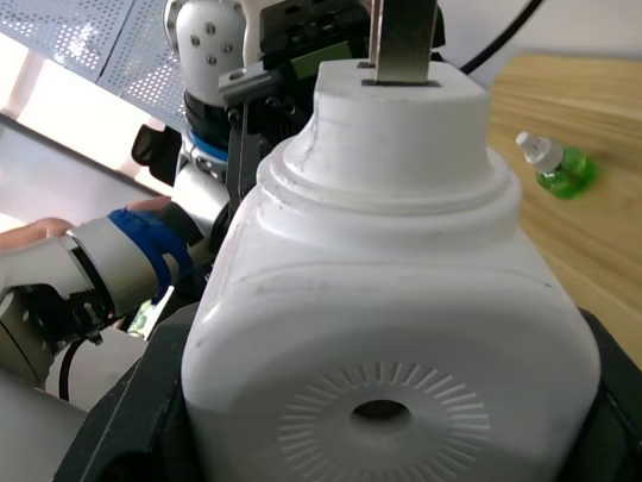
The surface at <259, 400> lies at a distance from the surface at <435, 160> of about 0.039 m.
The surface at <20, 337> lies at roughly 0.244 m from the camera.
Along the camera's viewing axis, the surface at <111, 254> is 0.274 m out.
